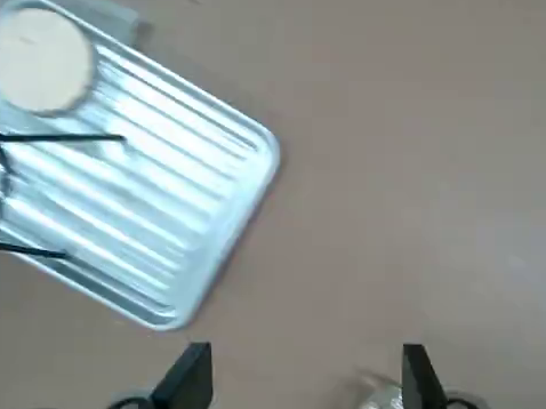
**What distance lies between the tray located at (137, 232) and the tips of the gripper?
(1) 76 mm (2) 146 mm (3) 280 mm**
(3)

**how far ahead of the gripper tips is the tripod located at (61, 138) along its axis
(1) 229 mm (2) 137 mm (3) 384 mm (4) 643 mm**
(1)

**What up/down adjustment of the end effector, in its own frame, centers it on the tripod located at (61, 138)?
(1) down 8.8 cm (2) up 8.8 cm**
(2)

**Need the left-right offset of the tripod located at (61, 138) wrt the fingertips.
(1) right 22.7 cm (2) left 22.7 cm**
(2)

